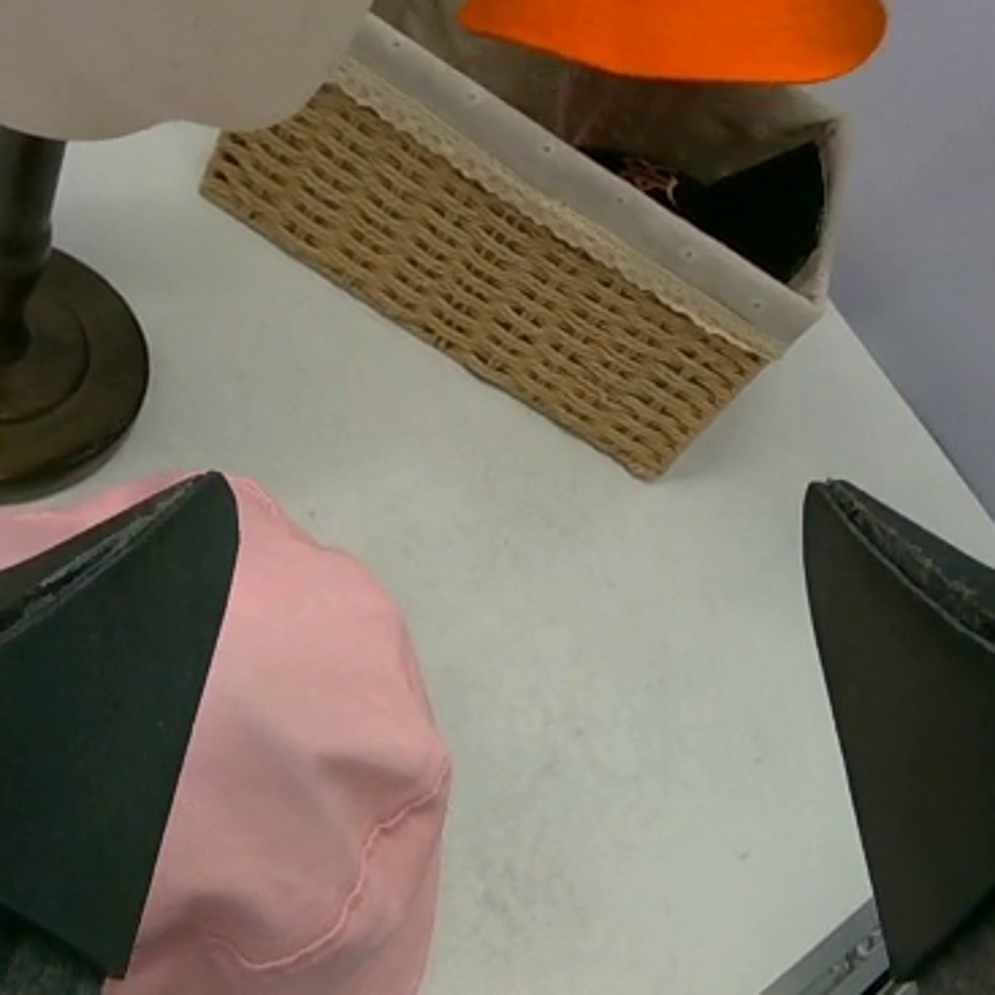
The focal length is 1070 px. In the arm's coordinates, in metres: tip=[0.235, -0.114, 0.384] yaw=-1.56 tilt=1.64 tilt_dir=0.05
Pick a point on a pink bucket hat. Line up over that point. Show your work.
Pink bucket hat: pixel (296, 874)
Where the gripper would land: (251, 808)
Offset right in the image ≈ 0.016 m
Offset up in the image ≈ -0.008 m
Image right, in the arm's axes = (cos(yaw), sin(yaw)) = (cos(-1.56), sin(-1.56)) = (0.011, -1.000)
Image up, in the arm's axes = (-sin(yaw), cos(yaw)) = (1.000, 0.011)
Move = offset right × image right + offset up × image up = 0.016 × (0.011, -1.000) + (-0.008) × (1.000, 0.011) = (-0.008, -0.016) m
Target = tip + move = (0.235, -0.114) + (-0.008, -0.016) = (0.227, -0.130) m
Length of the move = √((-0.008)² + (-0.016)²) = 0.018 m
Lined up before the move (within 0.02 m)? 0.018 < 0.02, so yes
